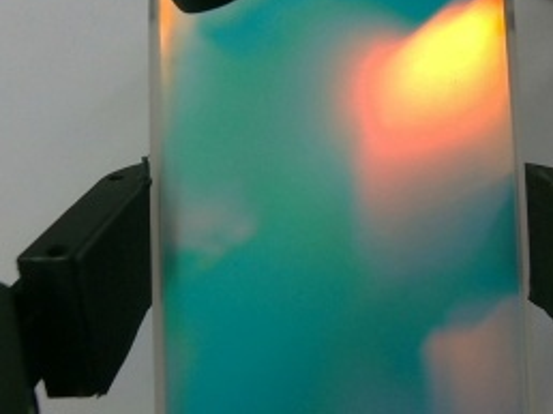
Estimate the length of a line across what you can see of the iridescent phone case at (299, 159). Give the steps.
Actual span: about 6.3 cm
Edges: (152, 164), (512, 154)
Apparent span = sqrt((512 - 152)^2 + (164 - 154)^2) = 360 px
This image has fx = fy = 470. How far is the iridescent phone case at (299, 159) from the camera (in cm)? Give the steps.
Distance = focal length * actual span / apparent span = 470 * 6.3 / 360 = 8.2 cm
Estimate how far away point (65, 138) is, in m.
0.24
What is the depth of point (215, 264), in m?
0.08
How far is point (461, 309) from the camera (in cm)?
8.1
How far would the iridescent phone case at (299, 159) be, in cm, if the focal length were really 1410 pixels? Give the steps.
Distance = focal length * actual span / apparent span = 1410 * 6.3 / 360 = 24.7 cm
